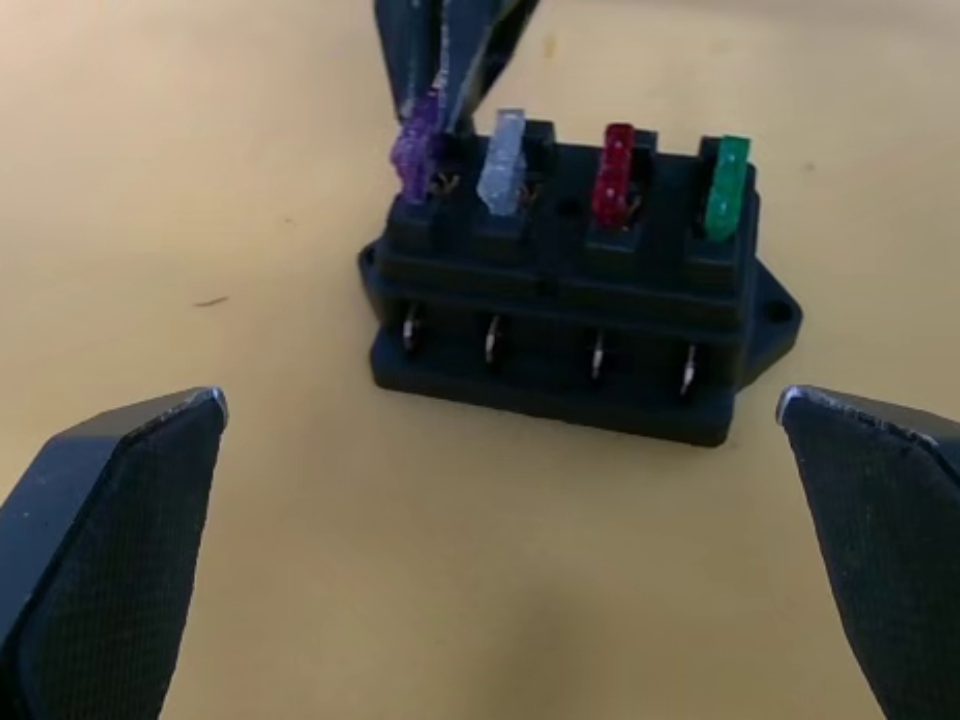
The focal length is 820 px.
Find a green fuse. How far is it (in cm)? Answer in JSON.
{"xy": [731, 154], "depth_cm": 12.6}
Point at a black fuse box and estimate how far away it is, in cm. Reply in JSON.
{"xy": [538, 311], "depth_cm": 13.2}
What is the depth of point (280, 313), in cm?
16.7
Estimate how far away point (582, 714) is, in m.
0.11
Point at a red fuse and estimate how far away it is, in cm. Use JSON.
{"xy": [617, 156], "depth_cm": 12.7}
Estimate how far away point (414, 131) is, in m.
0.13
